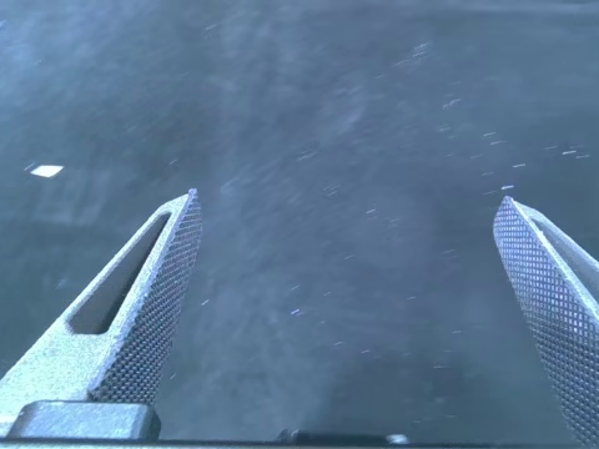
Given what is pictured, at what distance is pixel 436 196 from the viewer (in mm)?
298

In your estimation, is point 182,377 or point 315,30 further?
point 315,30

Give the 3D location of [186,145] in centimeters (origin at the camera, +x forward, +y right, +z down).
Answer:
(33.1, -9.0, -6.4)

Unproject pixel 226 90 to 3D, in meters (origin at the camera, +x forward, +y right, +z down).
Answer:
(0.338, -0.060, -0.111)

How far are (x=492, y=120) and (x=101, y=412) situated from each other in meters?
0.32

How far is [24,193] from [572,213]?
42.2cm

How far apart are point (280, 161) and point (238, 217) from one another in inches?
2.13

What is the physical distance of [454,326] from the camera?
0.28 metres

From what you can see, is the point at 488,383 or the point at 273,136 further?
the point at 273,136

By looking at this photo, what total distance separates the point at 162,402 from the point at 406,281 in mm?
192

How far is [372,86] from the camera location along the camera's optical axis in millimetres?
323

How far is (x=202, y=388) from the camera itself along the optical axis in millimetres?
286

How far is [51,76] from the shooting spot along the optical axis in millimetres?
354

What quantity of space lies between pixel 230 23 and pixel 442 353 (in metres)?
0.32

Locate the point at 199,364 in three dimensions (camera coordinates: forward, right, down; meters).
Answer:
(0.290, -0.071, 0.100)

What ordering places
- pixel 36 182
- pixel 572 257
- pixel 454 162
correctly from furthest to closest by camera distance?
1. pixel 36 182
2. pixel 454 162
3. pixel 572 257

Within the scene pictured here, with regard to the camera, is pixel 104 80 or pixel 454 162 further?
pixel 104 80

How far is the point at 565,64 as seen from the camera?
0.31 meters

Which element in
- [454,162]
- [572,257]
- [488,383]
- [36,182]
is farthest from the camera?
[36,182]

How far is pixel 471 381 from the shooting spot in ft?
0.88

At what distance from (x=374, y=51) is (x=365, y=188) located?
0.12 meters

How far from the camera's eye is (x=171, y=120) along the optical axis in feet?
1.11

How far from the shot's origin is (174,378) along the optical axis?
0.29 metres
